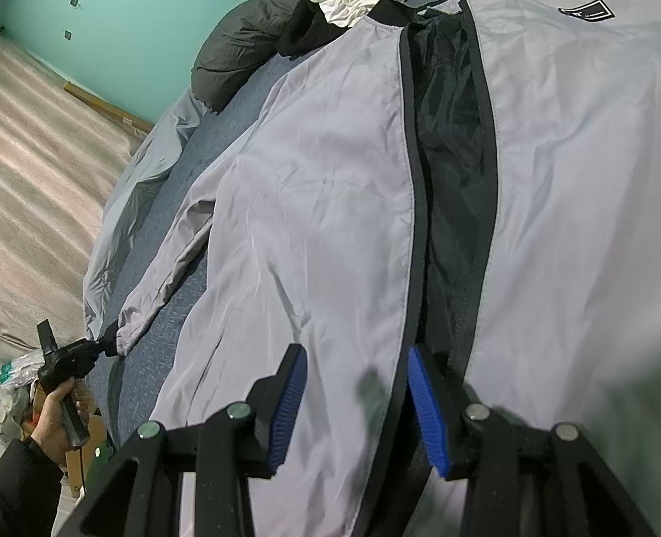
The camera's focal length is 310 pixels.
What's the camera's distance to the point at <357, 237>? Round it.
Measured from the camera, the point at <357, 237> is 17 cm away.
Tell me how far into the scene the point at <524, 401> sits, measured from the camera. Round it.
From where the picture was taken, the point at <524, 401> is about 8 cm away.
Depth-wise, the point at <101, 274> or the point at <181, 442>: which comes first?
Of the point at <101, 274> and the point at <181, 442>, nearest the camera position is the point at <181, 442>.
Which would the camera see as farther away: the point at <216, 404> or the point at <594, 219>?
Of the point at <216, 404> and the point at <594, 219>, the camera is farther from the point at <216, 404>.
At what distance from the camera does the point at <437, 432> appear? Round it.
The distance between the lens and the point at <437, 432> is 7 cm.
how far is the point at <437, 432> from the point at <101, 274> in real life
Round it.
Between the point at <101, 274> and the point at <437, 432>, the distance is 112 cm.
